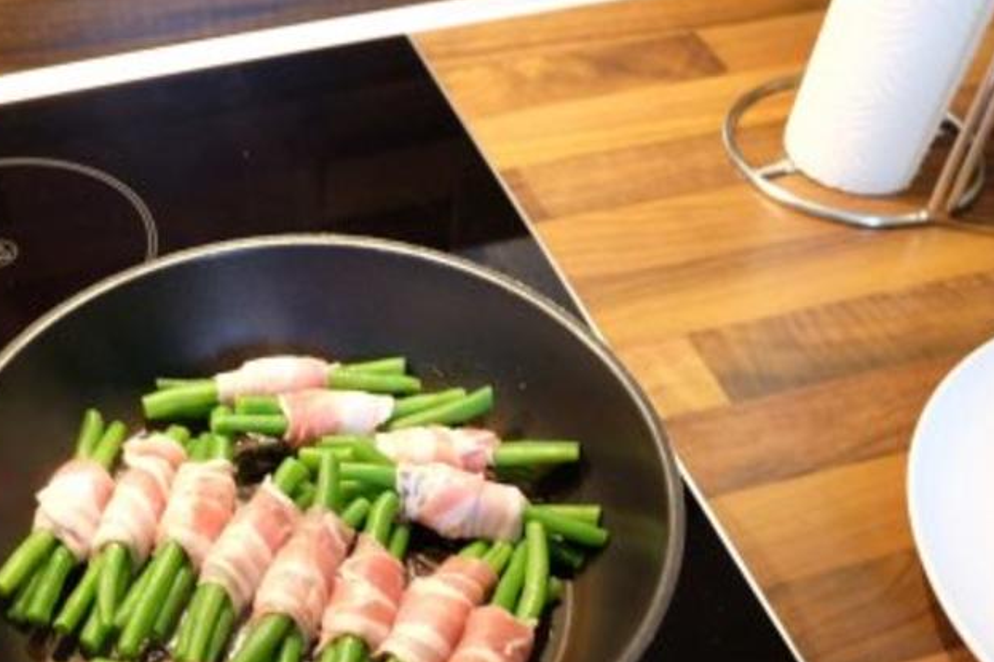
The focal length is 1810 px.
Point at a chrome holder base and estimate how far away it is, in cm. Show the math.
Pixel: (820, 206)
Endpoints: (721, 139), (959, 211)
Apparent size = √((959 - 721)² + (211 - 139)²) = 249 px
Physical size ≈ 12.7 cm
Depth = focal length × physical size / apparent size = 1810 × 12.7 / 249 = 92.3 cm
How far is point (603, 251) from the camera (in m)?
0.89
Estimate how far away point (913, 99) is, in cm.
88.2
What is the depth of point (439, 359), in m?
0.84
